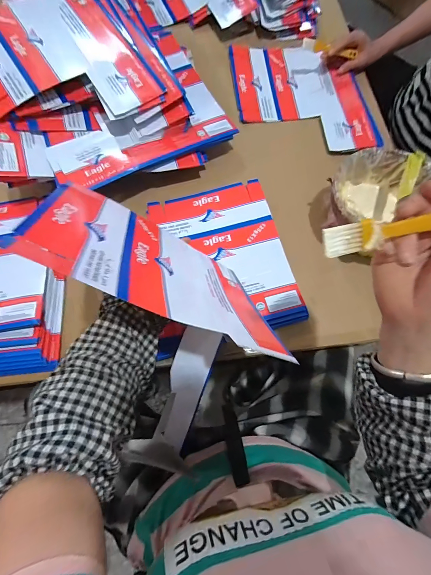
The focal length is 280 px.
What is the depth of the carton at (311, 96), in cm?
65.3
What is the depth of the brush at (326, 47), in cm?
65.4
